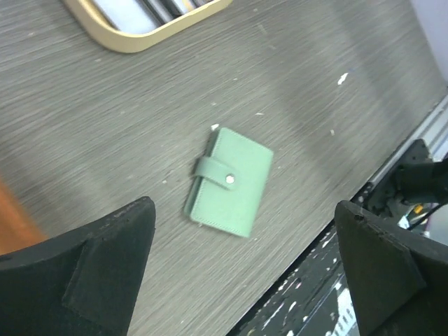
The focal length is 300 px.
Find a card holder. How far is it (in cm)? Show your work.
Position in the image: (231, 171)
Endpoints: (214, 227), (243, 136)
Apparent size = sqrt((243 - 214)**2 + (227 - 136)**2) = 96 px
Physical size ~ 10.3 cm
Distance = focal length * physical size / apparent size = 300 * 10.3 / 96 = 32.2 cm
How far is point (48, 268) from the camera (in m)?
0.07
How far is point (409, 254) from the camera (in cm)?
8.1
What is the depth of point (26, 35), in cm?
25.6
